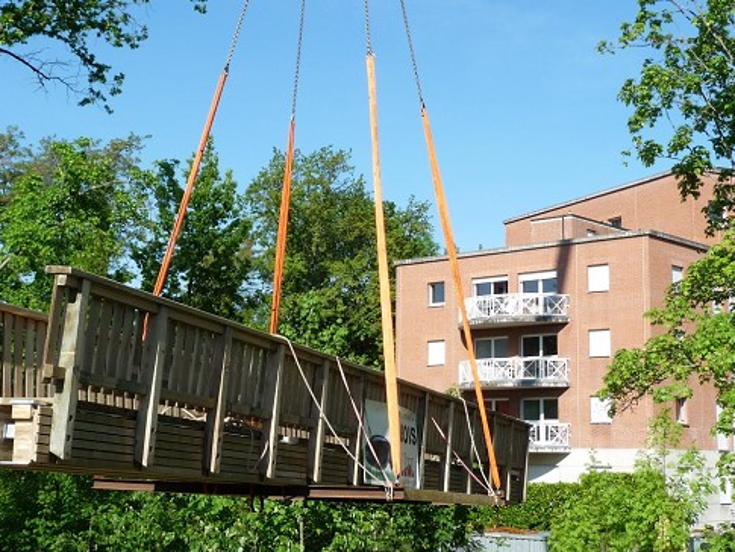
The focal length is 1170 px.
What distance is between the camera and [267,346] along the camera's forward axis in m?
9.57

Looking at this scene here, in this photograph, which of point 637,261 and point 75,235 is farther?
point 637,261

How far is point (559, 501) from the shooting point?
42.1 metres

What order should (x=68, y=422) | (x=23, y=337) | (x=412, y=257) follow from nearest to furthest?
(x=68, y=422), (x=23, y=337), (x=412, y=257)

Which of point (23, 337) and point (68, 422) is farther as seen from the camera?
point (23, 337)

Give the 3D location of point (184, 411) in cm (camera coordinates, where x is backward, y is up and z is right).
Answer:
(-1055, -123, -166)

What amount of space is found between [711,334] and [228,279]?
20.0m

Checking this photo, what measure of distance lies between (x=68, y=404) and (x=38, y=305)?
20.5 m

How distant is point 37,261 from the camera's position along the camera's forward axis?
29.3m

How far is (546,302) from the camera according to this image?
47512mm

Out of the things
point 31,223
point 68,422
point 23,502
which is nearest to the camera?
point 68,422

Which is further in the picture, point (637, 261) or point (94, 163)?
point (637, 261)

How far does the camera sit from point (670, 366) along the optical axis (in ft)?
73.3

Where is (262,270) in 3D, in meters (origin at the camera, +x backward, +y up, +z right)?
(-60.20, 0.27, -5.39)

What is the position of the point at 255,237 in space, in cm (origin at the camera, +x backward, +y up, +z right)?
(-6632, 219, -637)

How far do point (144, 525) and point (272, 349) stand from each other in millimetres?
9536

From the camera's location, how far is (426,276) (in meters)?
52.3

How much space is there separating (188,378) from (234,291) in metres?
29.8

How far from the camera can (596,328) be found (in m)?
46.8

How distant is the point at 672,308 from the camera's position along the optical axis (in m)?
22.5

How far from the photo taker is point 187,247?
3603 centimetres

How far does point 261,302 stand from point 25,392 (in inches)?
1849

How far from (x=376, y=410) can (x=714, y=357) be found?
9.69 m
